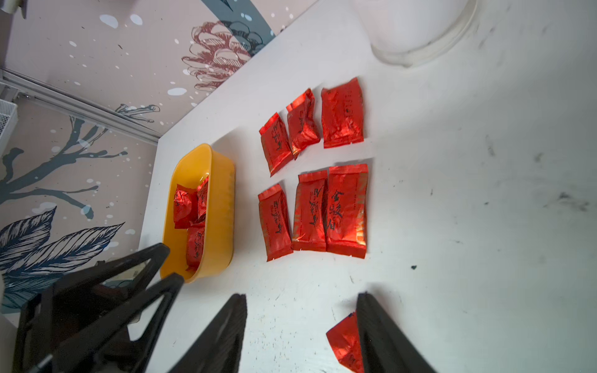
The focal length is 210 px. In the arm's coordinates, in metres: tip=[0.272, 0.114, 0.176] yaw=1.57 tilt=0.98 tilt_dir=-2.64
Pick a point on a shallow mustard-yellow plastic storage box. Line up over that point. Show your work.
Shallow mustard-yellow plastic storage box: at (216, 255)
Spot straight below the gripper: (392, 282)
Offset right in the image ≈ -0.264 m
Offset up in the image ≈ 0.030 m
Image right, in the arm's axes = (cos(yaw), sin(yaw)) = (cos(1.57), sin(1.57)) = (0.001, 1.000)
Image up, in the arm's axes = (-sin(yaw), cos(yaw)) = (-1.000, 0.001)
Move = offset right · image right + offset up · image up = -0.264 · (0.001, 1.000) + 0.030 · (-1.000, 0.001) = (-0.030, -0.264) m
Target = tip + move = (0.272, 0.114) + (-0.030, -0.264) = (0.242, -0.150) m
Distance to move = √((-0.030)² + (-0.264)²) = 0.266 m
Lined up already (within 0.02 m)? 0.266 ≥ 0.02, so no
